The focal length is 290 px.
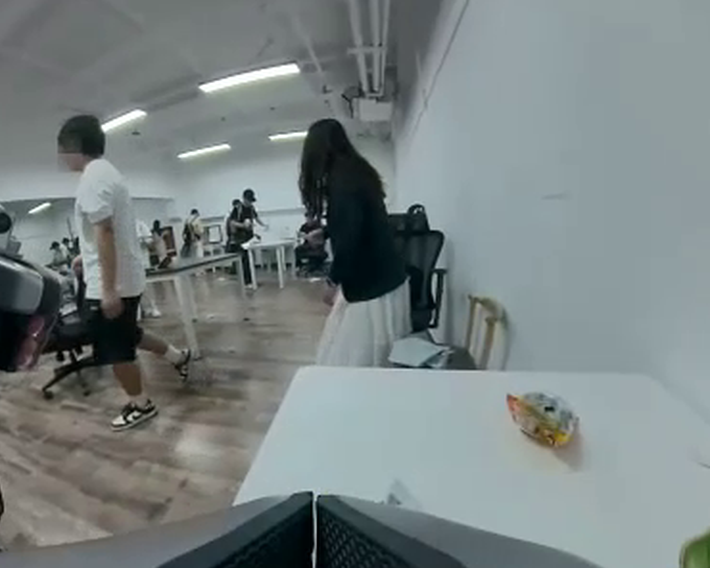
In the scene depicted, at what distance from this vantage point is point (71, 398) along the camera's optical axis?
4.680 ft

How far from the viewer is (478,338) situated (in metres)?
1.20

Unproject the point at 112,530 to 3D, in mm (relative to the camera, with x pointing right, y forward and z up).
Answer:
(-901, 596, -881)

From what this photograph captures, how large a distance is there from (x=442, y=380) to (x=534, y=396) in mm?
131

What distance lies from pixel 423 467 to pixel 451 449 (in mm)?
38

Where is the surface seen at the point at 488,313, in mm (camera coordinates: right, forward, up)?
(538, 1140, -104)

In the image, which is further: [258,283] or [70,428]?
[258,283]

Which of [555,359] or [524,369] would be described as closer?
[555,359]

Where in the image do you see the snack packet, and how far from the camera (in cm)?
(542, 419), 23.9 cm

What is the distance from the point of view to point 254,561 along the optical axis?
5.4 centimetres

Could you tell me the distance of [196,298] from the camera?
413.0 cm

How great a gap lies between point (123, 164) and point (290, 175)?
10.440 ft

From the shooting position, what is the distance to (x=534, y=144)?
2.926 ft

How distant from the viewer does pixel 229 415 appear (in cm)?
138.5

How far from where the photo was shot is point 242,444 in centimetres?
116.5

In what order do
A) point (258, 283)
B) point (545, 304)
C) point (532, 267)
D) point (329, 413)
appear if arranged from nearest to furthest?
point (329, 413), point (545, 304), point (532, 267), point (258, 283)

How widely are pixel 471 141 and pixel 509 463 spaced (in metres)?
1.69

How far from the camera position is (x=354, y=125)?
528.9 cm
